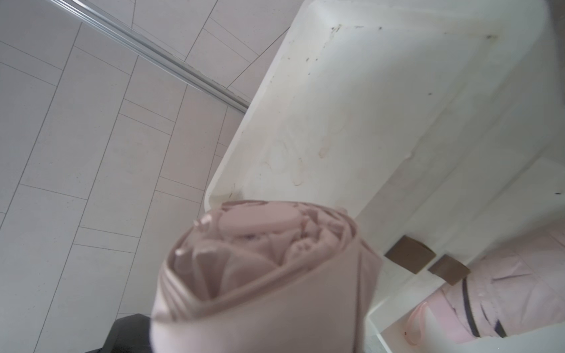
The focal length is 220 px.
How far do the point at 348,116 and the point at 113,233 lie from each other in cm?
59.7

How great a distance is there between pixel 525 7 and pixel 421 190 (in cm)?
8.8

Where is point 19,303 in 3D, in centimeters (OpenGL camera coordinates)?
(-54.8, -24.6, -41.7)

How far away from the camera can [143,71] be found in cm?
56.5

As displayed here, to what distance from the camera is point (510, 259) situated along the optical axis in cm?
24.6

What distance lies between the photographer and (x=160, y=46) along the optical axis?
1.829ft

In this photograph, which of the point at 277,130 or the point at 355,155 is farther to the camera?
the point at 277,130

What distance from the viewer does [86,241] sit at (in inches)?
19.21

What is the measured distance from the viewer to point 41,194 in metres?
0.45

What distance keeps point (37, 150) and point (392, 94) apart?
0.66 meters

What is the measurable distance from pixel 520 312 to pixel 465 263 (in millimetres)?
58

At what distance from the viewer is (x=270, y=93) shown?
26.3 centimetres

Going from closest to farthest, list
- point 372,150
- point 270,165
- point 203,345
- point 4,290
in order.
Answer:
1. point 203,345
2. point 372,150
3. point 270,165
4. point 4,290

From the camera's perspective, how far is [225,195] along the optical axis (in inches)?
12.11

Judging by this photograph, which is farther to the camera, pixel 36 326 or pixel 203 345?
pixel 36 326

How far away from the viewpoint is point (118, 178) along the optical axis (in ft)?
1.73

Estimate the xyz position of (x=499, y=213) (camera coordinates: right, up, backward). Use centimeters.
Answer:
(18.8, -3.0, -20.9)

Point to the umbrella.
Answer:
[260, 288]
